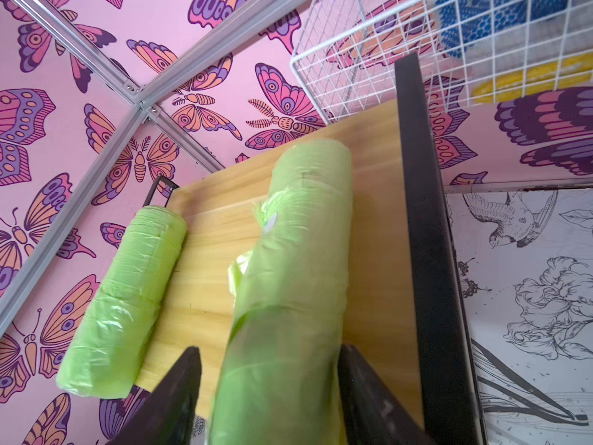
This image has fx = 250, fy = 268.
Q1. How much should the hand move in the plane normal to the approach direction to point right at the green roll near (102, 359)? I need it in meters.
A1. 0.117 left, 0.072 down

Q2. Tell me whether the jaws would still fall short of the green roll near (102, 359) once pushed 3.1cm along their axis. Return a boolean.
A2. true

